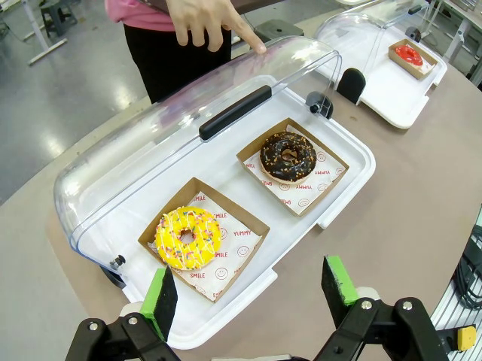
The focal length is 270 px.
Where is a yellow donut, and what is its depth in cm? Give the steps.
Location: (179, 255)
Edge pixels: (155, 238), (221, 238)
Size in the image = 221 - 155 = 66 px
Actual size ~ 9.2 cm
Depth = focal length * actual size / size in the image = 270 * 9.2 / 66 = 37.6 cm
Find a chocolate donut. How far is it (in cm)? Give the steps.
Location: (287, 154)
Edge pixels: (260, 157), (315, 157)
Size in the image = 315 - 260 = 55 px
Actual size ~ 9.1 cm
Depth = focal length * actual size / size in the image = 270 * 9.1 / 55 = 44.7 cm
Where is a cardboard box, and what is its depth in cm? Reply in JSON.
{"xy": [194, 186], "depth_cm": 41.3}
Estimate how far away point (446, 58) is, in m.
1.449
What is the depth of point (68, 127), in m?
1.676
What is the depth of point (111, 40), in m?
2.196
